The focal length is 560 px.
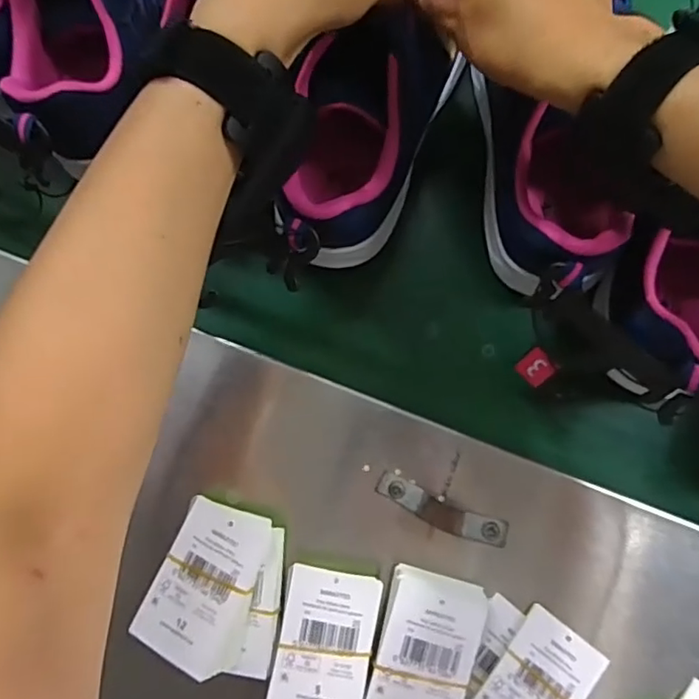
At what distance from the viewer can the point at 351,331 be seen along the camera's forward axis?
0.362 m

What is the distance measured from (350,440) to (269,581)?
19.4 cm

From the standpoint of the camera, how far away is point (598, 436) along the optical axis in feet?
1.160

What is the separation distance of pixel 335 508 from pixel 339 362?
0.610ft

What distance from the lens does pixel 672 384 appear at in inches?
11.41

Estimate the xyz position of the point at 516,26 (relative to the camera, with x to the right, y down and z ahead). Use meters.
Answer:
(0.070, -0.135, 0.230)

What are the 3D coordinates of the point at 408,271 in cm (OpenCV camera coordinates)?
(3.9, -5.2, 36.7)

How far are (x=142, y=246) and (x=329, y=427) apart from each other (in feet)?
1.050

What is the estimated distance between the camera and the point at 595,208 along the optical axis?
319 millimetres

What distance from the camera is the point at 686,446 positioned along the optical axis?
0.350m

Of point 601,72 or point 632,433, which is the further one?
point 632,433

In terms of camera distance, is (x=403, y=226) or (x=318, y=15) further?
(x=403, y=226)

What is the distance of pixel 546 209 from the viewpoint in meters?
0.344

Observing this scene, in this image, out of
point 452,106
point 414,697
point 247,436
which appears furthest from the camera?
point 247,436

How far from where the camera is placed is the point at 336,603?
0.309 meters

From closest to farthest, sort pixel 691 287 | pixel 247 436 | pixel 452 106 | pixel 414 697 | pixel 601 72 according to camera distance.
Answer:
pixel 601 72, pixel 414 697, pixel 691 287, pixel 452 106, pixel 247 436

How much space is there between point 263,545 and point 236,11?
9.89 inches

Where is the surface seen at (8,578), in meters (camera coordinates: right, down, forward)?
(-0.097, 0.065, 0.162)

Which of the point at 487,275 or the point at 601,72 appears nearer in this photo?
the point at 601,72

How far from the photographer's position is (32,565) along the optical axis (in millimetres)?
166

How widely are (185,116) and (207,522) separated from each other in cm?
21.0

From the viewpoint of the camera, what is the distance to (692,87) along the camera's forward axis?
0.196 meters

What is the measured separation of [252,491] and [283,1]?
0.363m
